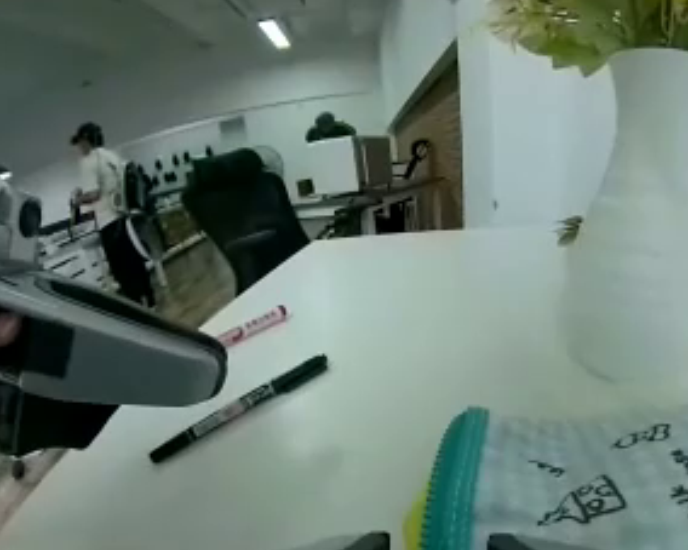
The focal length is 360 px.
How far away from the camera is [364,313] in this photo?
1.237 ft

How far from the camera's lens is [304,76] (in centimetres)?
437.2

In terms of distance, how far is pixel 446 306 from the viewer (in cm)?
35.6

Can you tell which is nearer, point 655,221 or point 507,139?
point 655,221

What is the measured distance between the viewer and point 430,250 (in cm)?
58.3

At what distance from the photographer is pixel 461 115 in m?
1.332

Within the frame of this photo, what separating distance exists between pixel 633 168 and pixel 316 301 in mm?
347

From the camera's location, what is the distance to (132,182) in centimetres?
319.4

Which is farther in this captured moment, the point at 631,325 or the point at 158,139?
the point at 158,139

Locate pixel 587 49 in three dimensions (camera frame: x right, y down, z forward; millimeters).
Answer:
(151, -163, 202)

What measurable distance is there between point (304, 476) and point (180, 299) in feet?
11.735

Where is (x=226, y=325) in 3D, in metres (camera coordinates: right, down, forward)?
(-0.132, 0.053, 0.415)

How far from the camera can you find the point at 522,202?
104.6 centimetres

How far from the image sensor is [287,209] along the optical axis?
5.864 ft

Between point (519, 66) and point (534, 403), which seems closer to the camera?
point (534, 403)

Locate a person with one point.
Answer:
[102, 173]

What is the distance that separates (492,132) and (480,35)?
1.018 feet
